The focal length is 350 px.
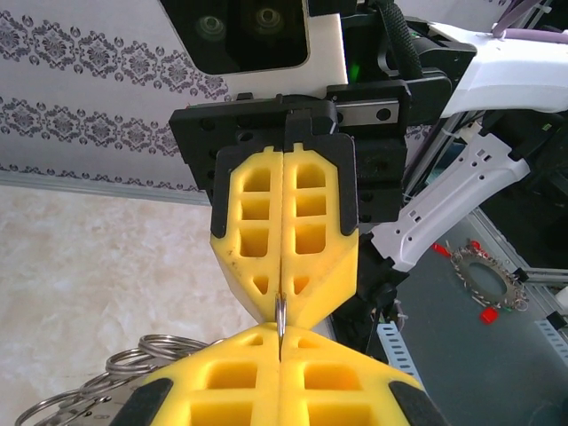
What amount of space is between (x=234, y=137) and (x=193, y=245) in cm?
45.7

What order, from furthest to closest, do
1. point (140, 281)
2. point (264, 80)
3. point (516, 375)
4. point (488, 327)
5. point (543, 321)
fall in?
1. point (543, 321)
2. point (488, 327)
3. point (516, 375)
4. point (140, 281)
5. point (264, 80)

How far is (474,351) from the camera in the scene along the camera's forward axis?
0.59 metres

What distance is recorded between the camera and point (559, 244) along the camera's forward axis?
2.59m

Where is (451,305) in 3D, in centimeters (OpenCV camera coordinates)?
(32.9, 17.0, 65.8)

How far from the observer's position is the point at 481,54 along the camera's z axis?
25.0 centimetres

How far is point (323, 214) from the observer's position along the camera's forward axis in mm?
120

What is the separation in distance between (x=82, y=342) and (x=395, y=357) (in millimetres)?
441

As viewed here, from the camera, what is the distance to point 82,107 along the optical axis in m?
0.59

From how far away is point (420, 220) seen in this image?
442 millimetres

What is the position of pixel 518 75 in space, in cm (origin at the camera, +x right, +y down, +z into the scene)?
(19.4, -11.3, 27.8)

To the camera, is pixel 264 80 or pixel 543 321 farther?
pixel 543 321

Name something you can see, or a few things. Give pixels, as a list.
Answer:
- keyring [150,354]

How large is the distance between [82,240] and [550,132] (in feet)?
2.01

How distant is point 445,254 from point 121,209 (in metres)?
0.67

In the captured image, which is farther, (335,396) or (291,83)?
(291,83)

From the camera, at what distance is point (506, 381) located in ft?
1.86

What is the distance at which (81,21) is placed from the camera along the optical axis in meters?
0.50
